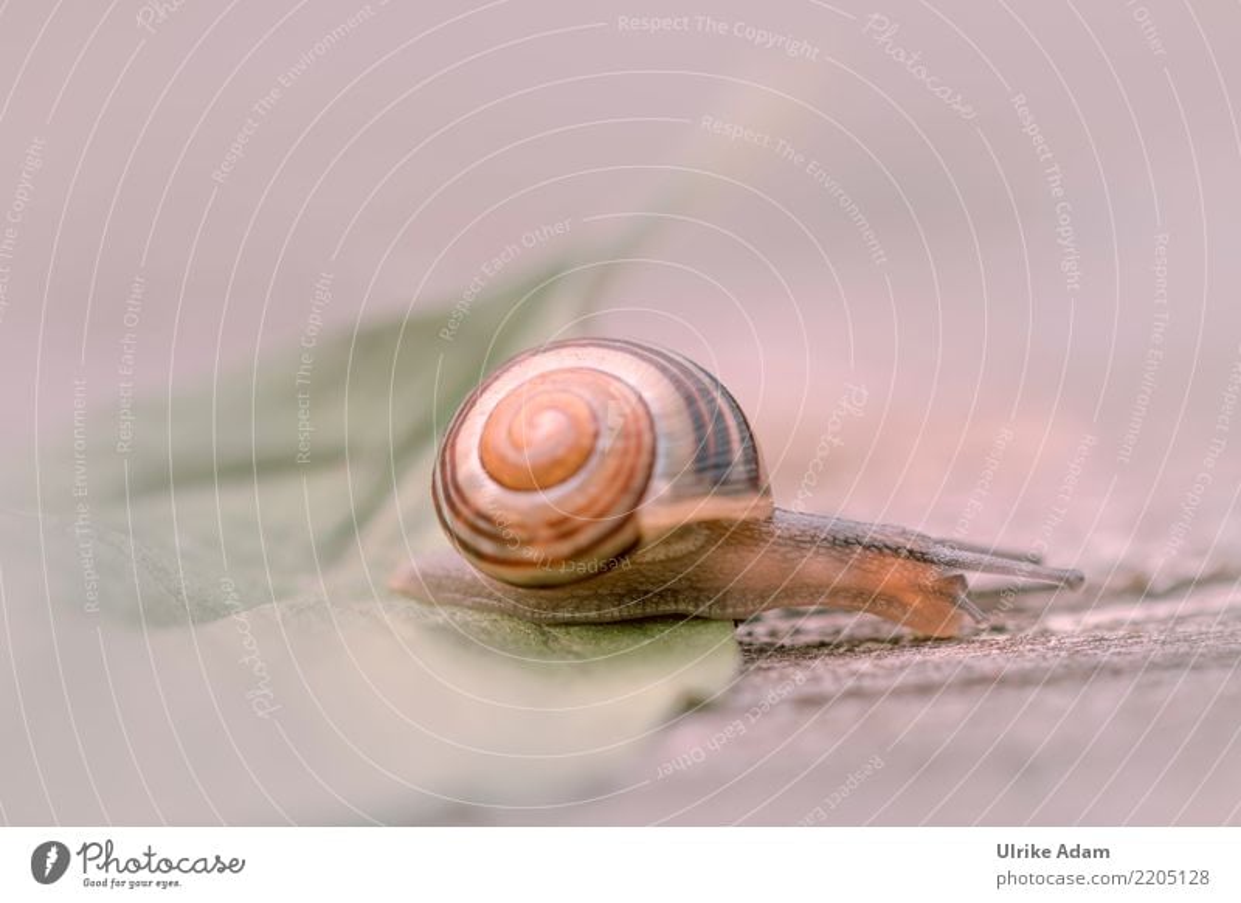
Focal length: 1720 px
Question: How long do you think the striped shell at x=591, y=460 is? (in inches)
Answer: 0.8 in

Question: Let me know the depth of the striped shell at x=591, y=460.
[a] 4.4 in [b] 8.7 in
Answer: a

